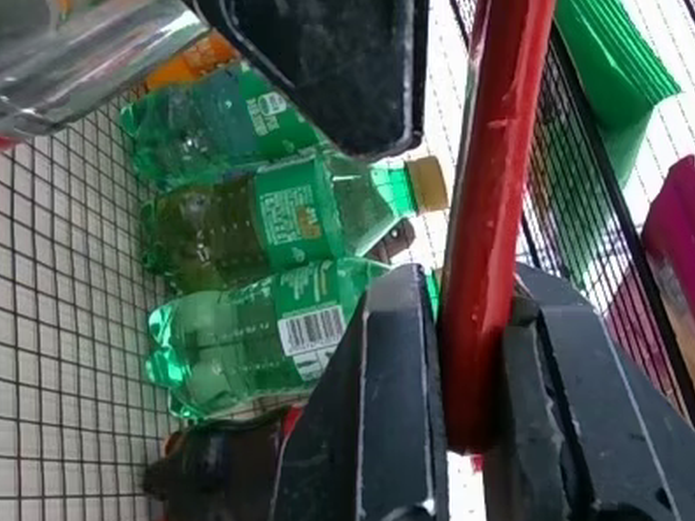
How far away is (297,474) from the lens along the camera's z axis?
0.214ft

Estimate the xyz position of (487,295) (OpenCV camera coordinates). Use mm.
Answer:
(15, 4, 75)

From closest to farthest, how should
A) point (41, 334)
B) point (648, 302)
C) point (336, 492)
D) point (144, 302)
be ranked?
point (336, 492), point (648, 302), point (41, 334), point (144, 302)

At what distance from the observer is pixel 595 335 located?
0.074m

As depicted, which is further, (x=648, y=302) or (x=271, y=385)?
(x=271, y=385)

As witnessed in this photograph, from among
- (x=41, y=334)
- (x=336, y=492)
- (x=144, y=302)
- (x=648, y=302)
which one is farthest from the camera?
(x=144, y=302)

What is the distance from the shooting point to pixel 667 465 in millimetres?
61

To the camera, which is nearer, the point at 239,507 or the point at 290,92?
the point at 290,92

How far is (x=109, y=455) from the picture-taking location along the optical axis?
1.035ft

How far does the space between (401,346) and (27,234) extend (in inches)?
10.05

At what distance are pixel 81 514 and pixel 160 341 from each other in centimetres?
10.5

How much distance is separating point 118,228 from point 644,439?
13.39 inches

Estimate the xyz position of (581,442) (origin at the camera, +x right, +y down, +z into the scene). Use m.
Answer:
(0.021, 0.016, 0.062)

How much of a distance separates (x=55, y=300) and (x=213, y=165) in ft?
0.423

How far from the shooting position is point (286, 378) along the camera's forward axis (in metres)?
0.354

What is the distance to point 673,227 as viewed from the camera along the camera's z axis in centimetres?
19.5

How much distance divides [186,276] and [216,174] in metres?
0.060

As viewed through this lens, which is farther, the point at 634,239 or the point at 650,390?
the point at 634,239

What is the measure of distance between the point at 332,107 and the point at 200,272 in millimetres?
321

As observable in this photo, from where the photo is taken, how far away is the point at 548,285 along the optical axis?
82 millimetres

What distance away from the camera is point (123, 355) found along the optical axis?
1.137 feet

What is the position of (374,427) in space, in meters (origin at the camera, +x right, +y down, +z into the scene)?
(0.003, 0.015, 0.065)

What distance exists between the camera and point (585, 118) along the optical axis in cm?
22.1
